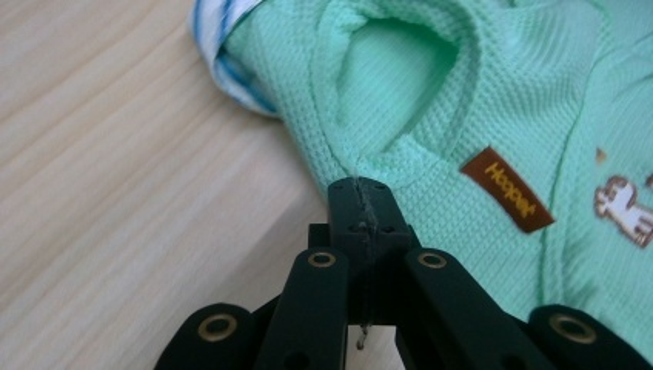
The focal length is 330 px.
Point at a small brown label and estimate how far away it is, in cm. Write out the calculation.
Pixel: (488, 170)
Edge pixels: (475, 158), (542, 225)
Size in the image = √((542 − 475)² + (225 − 158)²) = 95 px
True size ≈ 3.0 cm
Distance = focal length × true size / size in the image = 330 × 3.0 / 95 = 10.4 cm
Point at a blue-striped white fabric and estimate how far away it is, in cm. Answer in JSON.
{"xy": [216, 23], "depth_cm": 12.3}
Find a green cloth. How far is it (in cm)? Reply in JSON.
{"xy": [404, 84], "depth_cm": 13.2}
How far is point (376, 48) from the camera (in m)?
0.14
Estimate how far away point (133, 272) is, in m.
0.11
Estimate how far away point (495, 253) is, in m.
0.11
